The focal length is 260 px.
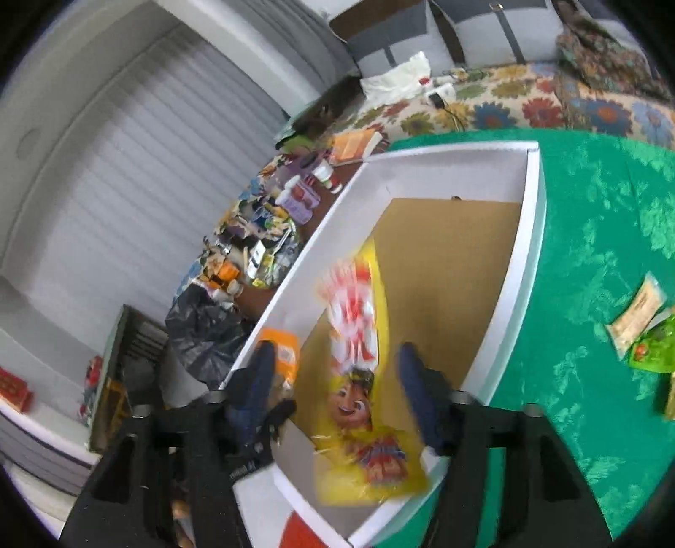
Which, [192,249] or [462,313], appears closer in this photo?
[462,313]

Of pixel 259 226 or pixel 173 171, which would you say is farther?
pixel 173 171

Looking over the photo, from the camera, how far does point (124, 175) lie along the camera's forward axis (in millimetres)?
1960

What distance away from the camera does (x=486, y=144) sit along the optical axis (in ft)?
0.866

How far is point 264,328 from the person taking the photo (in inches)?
14.31

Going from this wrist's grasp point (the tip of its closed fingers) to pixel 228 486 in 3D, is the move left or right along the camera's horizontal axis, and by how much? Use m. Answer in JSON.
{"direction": "left", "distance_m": 0.026}

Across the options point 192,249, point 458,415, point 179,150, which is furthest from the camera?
point 192,249

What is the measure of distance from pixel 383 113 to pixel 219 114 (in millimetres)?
2383

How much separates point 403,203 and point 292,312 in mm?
275

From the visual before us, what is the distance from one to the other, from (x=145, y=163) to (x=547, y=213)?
3.180 m

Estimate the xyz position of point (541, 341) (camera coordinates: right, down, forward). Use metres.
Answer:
(0.221, 0.067, 0.206)

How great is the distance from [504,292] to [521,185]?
0.607ft

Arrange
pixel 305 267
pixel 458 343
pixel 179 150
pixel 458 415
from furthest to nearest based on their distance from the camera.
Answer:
pixel 179 150 → pixel 305 267 → pixel 458 343 → pixel 458 415

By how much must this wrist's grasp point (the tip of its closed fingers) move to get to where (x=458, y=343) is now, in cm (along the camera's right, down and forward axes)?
(14.1, 3.7, 13.7)

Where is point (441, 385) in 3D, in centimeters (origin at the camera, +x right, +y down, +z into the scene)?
(3.9, 3.8, 8.2)

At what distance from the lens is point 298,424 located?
347 mm

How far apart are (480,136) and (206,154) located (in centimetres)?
292.3

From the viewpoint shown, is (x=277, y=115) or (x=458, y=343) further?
(x=277, y=115)

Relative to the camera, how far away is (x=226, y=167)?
2.663 m

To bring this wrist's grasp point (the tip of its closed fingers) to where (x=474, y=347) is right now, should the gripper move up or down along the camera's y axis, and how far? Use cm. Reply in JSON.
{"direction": "down", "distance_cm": 4.0}

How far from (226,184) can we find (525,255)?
3.126 metres

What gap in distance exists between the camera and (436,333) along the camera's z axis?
0.957 ft

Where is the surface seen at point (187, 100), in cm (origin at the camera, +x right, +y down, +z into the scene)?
(-165.3, -203.1, 208.1)

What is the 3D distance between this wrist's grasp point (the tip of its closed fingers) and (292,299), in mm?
262

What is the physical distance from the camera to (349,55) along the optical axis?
4.190 feet

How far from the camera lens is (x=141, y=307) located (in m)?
2.545

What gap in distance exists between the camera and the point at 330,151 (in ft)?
3.211
